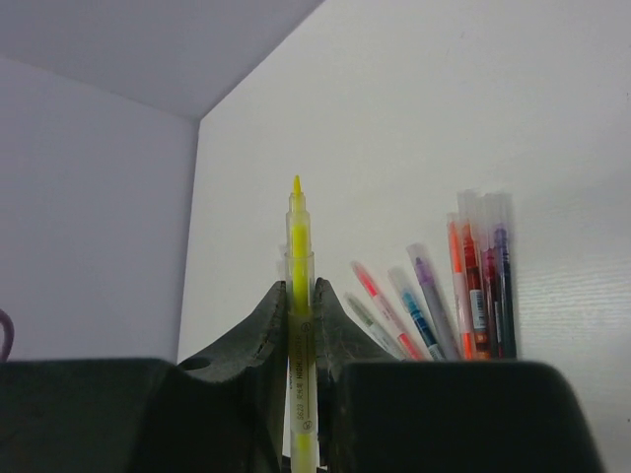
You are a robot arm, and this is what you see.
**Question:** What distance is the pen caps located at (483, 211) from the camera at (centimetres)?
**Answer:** I'd say 31.3 centimetres.

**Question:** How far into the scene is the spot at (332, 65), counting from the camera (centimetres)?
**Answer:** Roughly 52.2 centimetres from the viewpoint.

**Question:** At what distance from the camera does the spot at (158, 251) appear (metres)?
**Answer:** About 0.811 metres.

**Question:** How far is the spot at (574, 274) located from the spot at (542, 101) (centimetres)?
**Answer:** Just about 13.2 centimetres.

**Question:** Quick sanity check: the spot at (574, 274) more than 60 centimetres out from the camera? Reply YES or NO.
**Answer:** NO.

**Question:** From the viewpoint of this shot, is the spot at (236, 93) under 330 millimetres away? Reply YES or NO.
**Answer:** NO.

